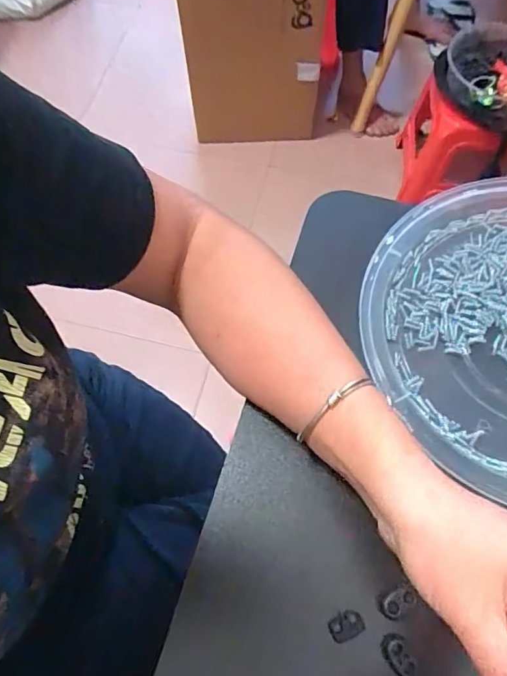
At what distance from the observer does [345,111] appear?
1.52m

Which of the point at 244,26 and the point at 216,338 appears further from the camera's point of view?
the point at 244,26

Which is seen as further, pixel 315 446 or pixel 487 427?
pixel 487 427

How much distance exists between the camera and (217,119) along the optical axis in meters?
1.58

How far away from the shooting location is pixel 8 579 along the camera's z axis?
242 mm

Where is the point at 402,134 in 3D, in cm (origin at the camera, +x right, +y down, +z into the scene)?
(44.6, -60.8, 146.2)

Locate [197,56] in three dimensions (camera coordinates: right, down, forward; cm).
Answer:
(-16.6, -83.5, 145.0)

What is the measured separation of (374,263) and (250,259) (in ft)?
0.32

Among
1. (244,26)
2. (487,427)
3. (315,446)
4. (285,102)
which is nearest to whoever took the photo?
(315,446)

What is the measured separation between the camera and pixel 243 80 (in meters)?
1.46

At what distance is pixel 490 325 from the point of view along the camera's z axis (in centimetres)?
32.9

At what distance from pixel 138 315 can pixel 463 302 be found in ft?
3.14

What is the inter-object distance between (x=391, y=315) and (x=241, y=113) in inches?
55.15

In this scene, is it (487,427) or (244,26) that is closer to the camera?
(487,427)

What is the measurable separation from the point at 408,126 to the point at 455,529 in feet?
4.86

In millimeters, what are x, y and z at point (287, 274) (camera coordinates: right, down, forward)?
(22, -40, 306)

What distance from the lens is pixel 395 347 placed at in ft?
1.08

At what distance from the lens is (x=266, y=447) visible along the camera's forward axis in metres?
0.36

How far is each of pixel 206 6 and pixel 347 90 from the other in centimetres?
46.0

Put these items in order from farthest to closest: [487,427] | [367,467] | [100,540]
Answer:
1. [100,540]
2. [487,427]
3. [367,467]

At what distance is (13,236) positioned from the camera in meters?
0.28

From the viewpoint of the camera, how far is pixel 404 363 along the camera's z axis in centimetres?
32.2

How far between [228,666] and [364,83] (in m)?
1.51
